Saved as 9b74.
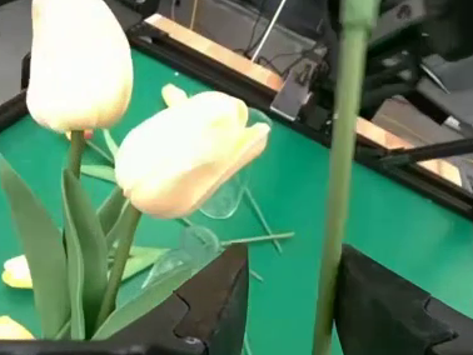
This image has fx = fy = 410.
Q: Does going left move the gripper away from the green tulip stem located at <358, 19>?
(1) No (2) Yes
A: (2)
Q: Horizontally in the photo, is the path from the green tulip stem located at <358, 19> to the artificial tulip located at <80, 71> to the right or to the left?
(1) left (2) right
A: (1)
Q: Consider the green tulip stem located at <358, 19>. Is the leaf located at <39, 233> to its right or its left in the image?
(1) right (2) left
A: (2)
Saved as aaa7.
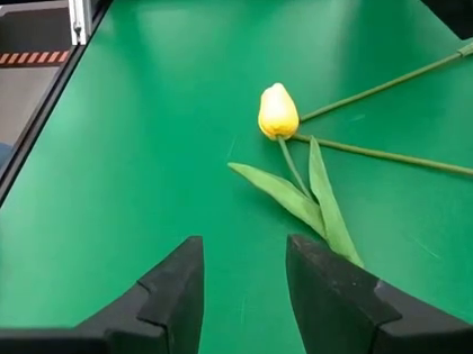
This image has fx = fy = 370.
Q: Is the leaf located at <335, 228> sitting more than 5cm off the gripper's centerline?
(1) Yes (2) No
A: (1)
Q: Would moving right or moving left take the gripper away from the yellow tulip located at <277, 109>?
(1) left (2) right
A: (1)
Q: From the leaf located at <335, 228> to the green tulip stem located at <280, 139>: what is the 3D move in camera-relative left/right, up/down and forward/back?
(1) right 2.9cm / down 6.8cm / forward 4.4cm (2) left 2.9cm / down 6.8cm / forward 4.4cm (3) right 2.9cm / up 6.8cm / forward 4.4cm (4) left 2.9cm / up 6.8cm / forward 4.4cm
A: (4)
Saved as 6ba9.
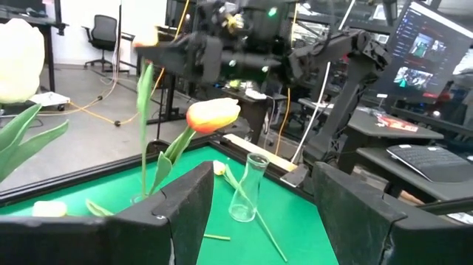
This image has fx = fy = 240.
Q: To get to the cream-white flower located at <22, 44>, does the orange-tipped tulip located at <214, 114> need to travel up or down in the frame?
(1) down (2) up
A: (2)
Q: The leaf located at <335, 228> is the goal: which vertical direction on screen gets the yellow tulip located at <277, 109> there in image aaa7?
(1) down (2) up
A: (1)
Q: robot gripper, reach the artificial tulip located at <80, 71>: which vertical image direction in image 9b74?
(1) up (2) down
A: (1)
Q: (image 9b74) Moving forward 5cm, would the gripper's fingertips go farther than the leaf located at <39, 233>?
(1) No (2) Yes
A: (2)
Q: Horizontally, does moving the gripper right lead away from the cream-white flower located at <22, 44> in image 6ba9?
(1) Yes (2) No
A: (1)
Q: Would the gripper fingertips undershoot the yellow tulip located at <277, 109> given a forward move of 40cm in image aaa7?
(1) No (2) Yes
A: (1)
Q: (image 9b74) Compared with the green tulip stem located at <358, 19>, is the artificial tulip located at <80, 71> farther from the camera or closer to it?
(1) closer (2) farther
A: (2)
